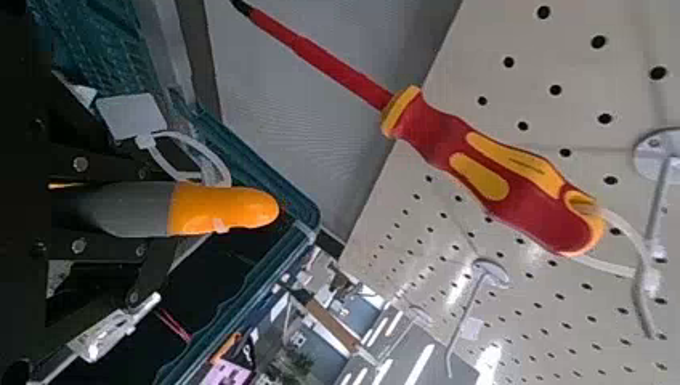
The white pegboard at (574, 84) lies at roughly 18.0 centimetres from the camera.
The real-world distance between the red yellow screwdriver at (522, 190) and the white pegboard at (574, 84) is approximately 9.0 centimetres.
